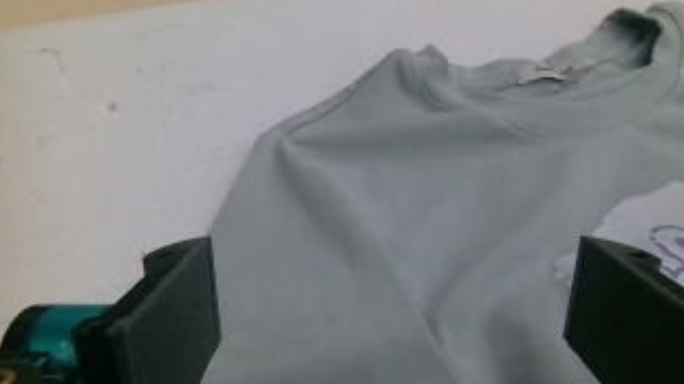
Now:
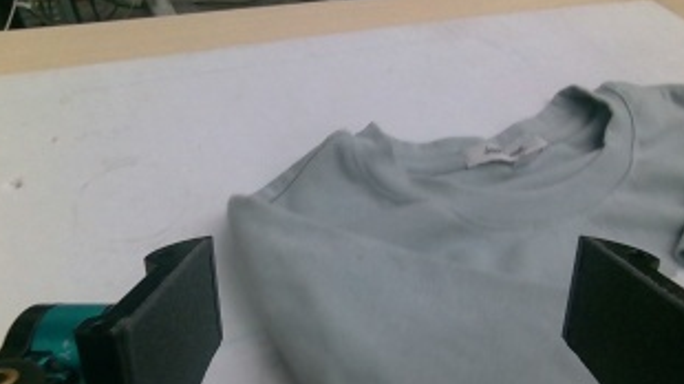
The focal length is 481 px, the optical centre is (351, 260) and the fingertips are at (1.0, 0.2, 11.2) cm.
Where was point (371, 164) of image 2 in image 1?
[427, 79]
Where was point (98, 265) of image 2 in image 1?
[189, 171]
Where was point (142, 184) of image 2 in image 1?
[220, 104]
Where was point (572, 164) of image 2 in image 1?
[620, 79]
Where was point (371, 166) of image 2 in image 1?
[427, 81]
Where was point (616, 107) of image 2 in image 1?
[666, 24]
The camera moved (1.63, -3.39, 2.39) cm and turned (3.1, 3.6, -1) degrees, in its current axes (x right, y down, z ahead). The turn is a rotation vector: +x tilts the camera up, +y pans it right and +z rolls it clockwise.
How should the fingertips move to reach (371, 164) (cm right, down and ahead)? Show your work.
Same point in image 1: (427, 79)
Lens distortion: small
With the camera's turn undone = (427, 79) rotated by (-3.1, -3.6, 1) degrees = (398, 111)
Shift in y = 111 - 164 = -53 px
Pixels from centre = 111 - 260 = -149 px
Depth = (focal length · move down - pixels from centre · move ahead) / shift = (481 · (-3.39) - (-149) · 2.39) / (-53) = (-1630.59 - (-356.11)) / (-53) = -1274.48 / (-53) = 24.0 cm
Right of the camera = (x - centre x) · depth / focal length = (371 - 351) · 24.0 / 481 = 1.0 cm
Down from the camera = (y - centre y) · depth / focal length = (164 - 260) · 24.0 / 481 = -4.8 cm
Offset = (right, down, depth) - fingertips = (1.0, -4.8, 24.0) - (1.0, 0.2, 11.2) = (0.0, -5.0, 12.8) cm
Would the fingertips close on that exact spot? no
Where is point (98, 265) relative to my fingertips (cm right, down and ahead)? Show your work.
Same point in image 1: (189, 171)
Lens distortion: small
With the camera's turn undone = (189, 171) rotated by (-3.1, -3.6, 1) degrees = (158, 193)
Shift in y = 193 - 265 = -72 px
Pixels from centre = 193 - 260 = -67 px
Depth = (focal length · move down - pixels from centre · move ahead) / shift = (481 · (-3.39) - (-67) · 2.39) / (-72) = (-1630.59 - (-160.13)) / (-72) = -1470.46 / (-72) = 20.4 cm
Right of the camera = (x - centre x) · depth / focal length = (98 - 351) · 20.4 / 481 = -10.7 cm
Down from the camera = (y - centre y) · depth / focal length = (265 - 260) · 20.4 / 481 = 0.2 cm
Offset = (right, down, depth) - fingertips = (-10.7, 0.2, 20.4) - (1.0, 0.2, 11.2) = (-11.7, 0.0, 9.2) cm
Would the fingertips close on that exact spot? no
